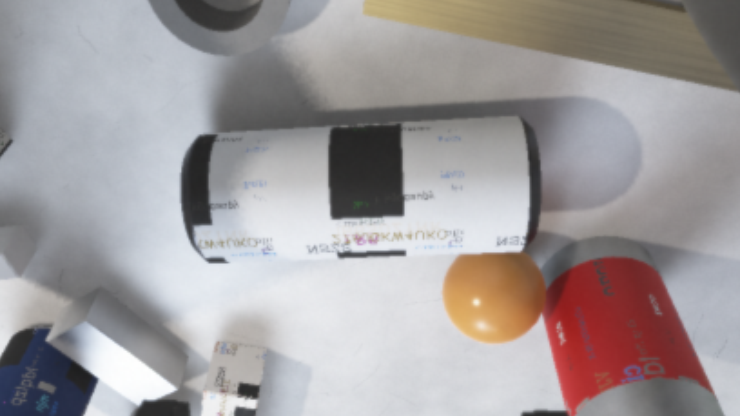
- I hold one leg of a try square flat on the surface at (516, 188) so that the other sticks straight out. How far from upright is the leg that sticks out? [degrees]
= 33
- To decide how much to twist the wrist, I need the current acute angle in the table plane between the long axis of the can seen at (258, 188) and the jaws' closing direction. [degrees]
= 7
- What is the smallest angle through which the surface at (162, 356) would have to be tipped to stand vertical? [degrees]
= 0
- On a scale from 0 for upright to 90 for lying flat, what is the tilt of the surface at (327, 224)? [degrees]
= 80
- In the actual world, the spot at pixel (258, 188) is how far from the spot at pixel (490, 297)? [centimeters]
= 11.0
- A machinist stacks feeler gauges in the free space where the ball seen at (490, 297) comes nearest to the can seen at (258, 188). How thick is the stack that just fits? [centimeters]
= 1.3
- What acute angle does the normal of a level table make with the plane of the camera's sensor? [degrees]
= 53
